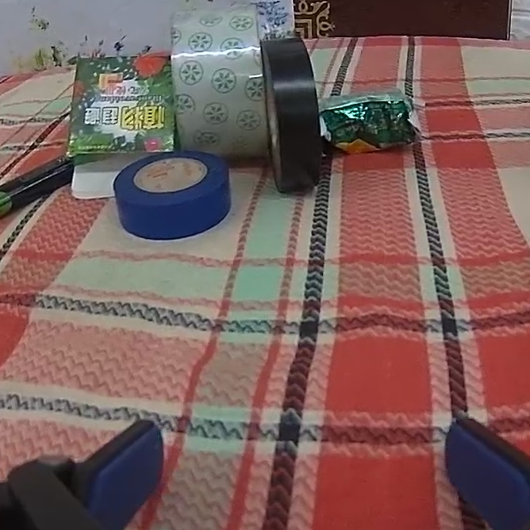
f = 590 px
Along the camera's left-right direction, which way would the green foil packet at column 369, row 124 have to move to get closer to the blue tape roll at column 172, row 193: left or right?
left
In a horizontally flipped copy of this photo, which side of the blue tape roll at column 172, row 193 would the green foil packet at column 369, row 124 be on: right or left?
left
